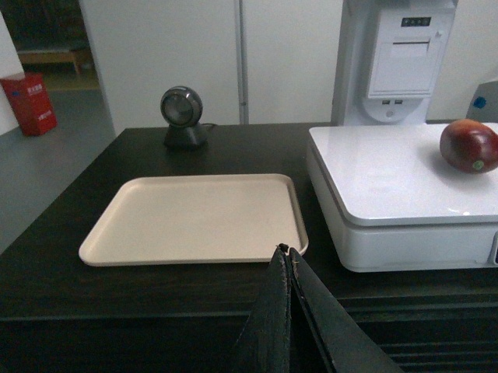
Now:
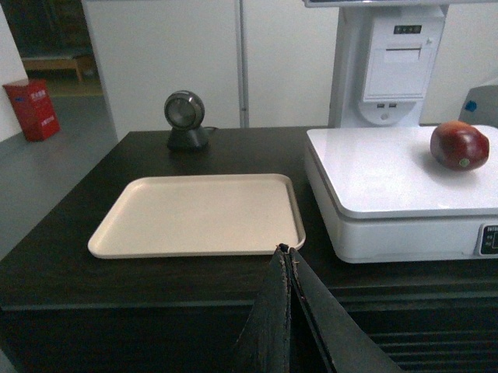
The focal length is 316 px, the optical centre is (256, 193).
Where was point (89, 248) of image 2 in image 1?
[80, 255]
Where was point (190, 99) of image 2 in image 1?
[187, 95]
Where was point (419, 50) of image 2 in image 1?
[428, 43]
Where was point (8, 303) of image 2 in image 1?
out of view
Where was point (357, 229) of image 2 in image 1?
[364, 237]
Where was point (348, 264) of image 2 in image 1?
[354, 273]
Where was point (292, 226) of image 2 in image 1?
[294, 231]
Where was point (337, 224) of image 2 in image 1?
[342, 231]
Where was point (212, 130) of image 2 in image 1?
[211, 127]
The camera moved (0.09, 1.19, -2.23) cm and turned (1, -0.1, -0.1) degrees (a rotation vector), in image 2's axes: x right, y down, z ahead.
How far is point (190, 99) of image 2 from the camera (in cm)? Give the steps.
Same point in image 1: (187, 95)
Lens distortion: small
With the camera's turn undone = (187, 95) rotated by (-1, 0.1, 0.1) degrees = (188, 101)
Disparity in x = 188 - 190 = -2 px, too small to triangulate
Estimated depth ≈ 71.0 cm
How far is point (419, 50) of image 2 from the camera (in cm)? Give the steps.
Same point in image 1: (428, 43)
Lens distortion: small
With the camera's turn undone = (428, 43) rotated by (-1, 0.1, 0.1) degrees = (428, 50)
Disparity in x = 428 - 419 = 9 px, too small to triangulate
Estimated depth ≈ 55.9 cm
